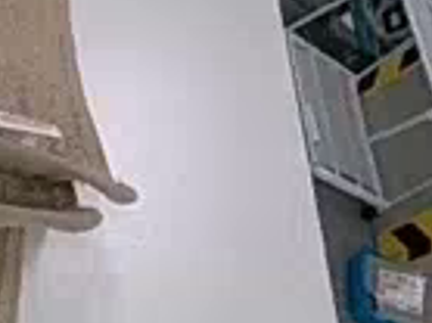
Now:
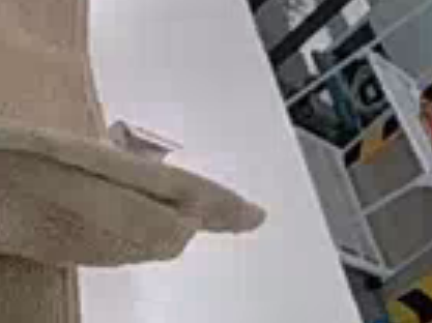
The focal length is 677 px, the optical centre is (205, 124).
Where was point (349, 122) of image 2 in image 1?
[368, 48]
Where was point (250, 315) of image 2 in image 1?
[185, 217]
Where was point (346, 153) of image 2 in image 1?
[361, 79]
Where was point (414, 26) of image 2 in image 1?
out of view
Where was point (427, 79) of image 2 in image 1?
out of view
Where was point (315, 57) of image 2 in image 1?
out of view
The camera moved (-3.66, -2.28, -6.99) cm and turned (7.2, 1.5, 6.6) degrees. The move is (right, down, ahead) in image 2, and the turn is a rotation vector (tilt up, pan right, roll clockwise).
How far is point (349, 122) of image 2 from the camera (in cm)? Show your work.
Same point in image 1: (368, 48)
Lens distortion: small
With the camera's turn undone = (368, 48) rotated by (-7.2, -1.5, -6.6) degrees = (343, 116)
Disparity in x = 343 - 349 = -6 px, too small to triangulate
Estimated depth ~ 263.2 cm
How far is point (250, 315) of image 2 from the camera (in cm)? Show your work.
Same point in image 1: (185, 217)
Lens distortion: small
With the camera's turn undone = (185, 217) rotated by (-7.2, -1.5, -6.6) degrees = (183, 308)
Disparity in x = 183 - 250 = -67 px
Pixels from centre = 183 - 205 = -22 px
Depth = (focal length * move right - pixels from centre * move ahead) / disparity = (677 * (-3.66) - (-22) * (-6.99)) / (-67) = (-2477.82 - 153.78) / (-67) = -2631.6 / (-67) = 39.3 cm
